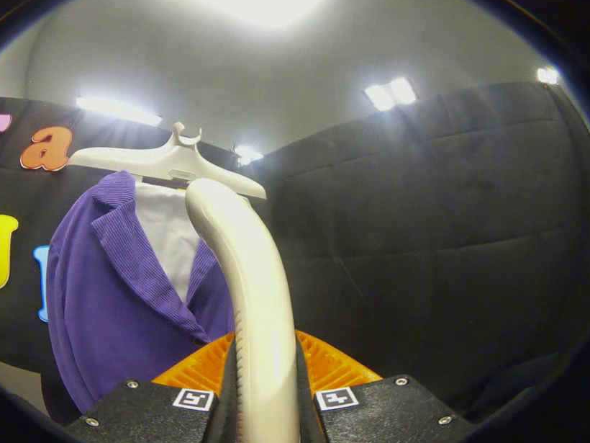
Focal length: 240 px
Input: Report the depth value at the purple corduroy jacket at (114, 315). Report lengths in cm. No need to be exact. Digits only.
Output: 20
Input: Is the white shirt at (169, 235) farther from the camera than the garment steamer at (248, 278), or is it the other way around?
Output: white shirt
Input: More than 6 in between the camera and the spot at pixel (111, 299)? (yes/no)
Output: yes
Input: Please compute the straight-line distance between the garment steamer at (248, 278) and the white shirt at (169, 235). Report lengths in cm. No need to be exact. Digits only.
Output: 24
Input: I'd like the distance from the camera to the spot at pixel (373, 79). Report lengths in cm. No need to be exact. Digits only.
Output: 199
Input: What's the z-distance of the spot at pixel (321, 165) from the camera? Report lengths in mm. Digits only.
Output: 897
